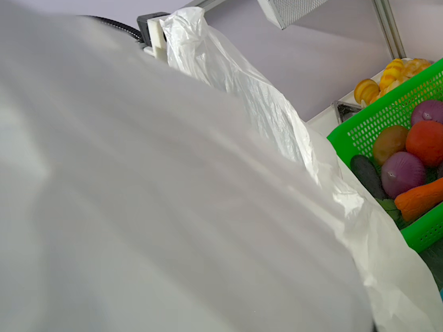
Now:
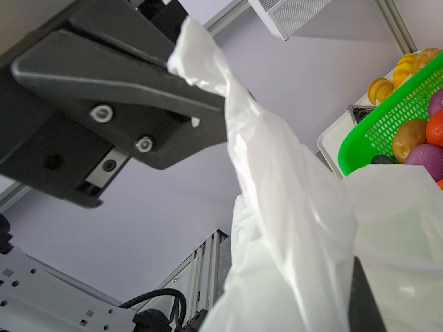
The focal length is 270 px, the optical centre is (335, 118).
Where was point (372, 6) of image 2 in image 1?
[369, 7]
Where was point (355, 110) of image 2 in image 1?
[339, 106]
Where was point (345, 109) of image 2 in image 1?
[330, 104]
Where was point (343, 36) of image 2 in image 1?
[338, 32]
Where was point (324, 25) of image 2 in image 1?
[321, 18]
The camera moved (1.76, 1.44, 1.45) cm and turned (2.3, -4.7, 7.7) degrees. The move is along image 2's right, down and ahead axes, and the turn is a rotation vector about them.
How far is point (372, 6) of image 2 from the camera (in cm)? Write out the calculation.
In image 1: (369, 7)
Lens distortion: small, but non-square pixels can throw off triangulation
Depth by eye ≈ 72.9 cm
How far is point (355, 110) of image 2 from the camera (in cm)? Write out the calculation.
In image 1: (339, 106)
Lens distortion: small
Corrected for the turn = (339, 106) rotated by (-2.3, 4.7, -7.7) degrees = (360, 115)
Shift in x = 360 - 355 = 5 px, too small to triangulate
Depth by eye ≈ 69.9 cm
